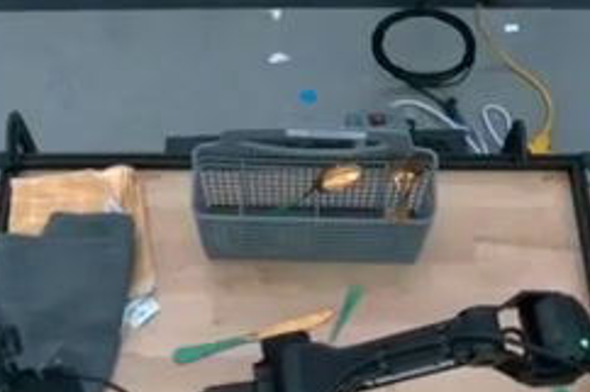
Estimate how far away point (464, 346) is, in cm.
70.8
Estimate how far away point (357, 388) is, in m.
0.761
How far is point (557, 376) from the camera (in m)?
0.722
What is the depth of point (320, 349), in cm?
76.3
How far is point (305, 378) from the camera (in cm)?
75.6
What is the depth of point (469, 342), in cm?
70.8
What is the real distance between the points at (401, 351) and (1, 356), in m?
0.421
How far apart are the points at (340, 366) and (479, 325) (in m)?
0.137
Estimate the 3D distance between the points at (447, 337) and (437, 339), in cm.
0.9
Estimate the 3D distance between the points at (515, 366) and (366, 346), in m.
0.138
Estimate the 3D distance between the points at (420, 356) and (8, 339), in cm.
43.2
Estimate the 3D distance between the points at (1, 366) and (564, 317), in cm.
57.8
